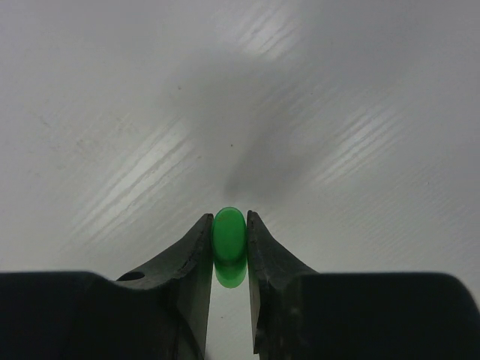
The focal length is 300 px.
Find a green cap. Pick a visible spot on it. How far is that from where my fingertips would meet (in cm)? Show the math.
Where the fingertips would meet: at (230, 220), depth ~ 14.9 cm
Green cap: at (229, 229), depth ~ 12.9 cm
Forward = object depth - fingertip depth = 12.9 - 14.9 = -2.0 cm
Right of the fingertips ~ 0.0 cm
Down from the fingertips ~ 0.1 cm
Distance = sqrt(forward**2 + right**2 + down**2) = sqrt((-2.0)**2 + 0.0**2 + 0.1**2) = 2.0 cm
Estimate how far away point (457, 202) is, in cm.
17.8
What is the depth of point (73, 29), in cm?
14.7
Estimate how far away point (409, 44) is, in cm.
15.0
